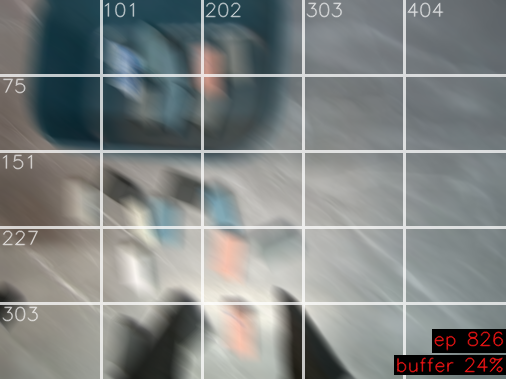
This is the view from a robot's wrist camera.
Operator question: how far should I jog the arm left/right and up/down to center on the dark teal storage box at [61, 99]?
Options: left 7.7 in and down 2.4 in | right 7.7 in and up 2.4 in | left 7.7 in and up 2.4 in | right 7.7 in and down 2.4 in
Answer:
left 7.7 in and up 2.4 in
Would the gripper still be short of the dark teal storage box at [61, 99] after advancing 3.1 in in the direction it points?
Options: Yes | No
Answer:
Yes
